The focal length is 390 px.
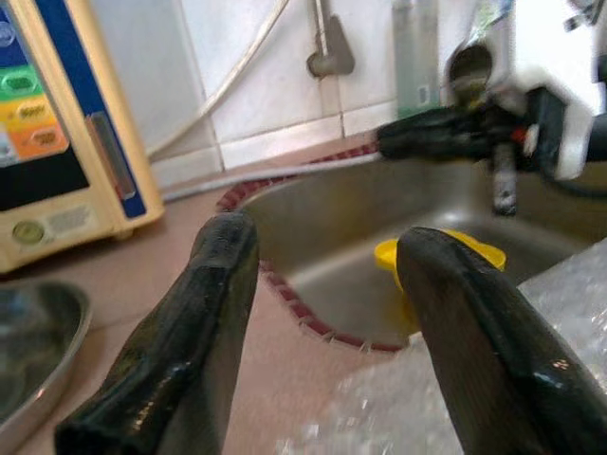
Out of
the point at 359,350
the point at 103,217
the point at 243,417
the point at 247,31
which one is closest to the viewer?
the point at 243,417

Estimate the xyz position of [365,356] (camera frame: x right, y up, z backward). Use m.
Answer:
(0.030, -0.065, -0.190)

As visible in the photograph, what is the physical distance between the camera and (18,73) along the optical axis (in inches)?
10.24

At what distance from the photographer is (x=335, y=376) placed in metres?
0.183

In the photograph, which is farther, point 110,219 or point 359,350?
point 110,219

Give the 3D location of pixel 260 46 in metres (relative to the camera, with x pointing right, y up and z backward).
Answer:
(-0.060, 0.234, -0.492)

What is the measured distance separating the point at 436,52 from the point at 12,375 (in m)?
0.588

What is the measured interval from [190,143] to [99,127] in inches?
7.77

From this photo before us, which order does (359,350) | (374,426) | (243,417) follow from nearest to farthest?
1. (374,426)
2. (243,417)
3. (359,350)

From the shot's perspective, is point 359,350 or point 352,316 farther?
point 352,316

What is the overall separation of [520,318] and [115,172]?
12.54 inches

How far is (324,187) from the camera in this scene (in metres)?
0.492

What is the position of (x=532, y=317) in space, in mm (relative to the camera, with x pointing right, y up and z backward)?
(38, -15, -64)

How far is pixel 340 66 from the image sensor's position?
0.477m

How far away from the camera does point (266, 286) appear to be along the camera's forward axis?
260mm

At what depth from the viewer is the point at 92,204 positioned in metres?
0.308

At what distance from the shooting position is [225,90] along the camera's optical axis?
0.481 metres

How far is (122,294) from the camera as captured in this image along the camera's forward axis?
278 millimetres

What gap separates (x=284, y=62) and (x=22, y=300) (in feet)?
1.352

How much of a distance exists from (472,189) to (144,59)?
1.577ft

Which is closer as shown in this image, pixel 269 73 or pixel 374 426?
pixel 374 426

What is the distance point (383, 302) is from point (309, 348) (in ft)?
0.921

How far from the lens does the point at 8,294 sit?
239mm
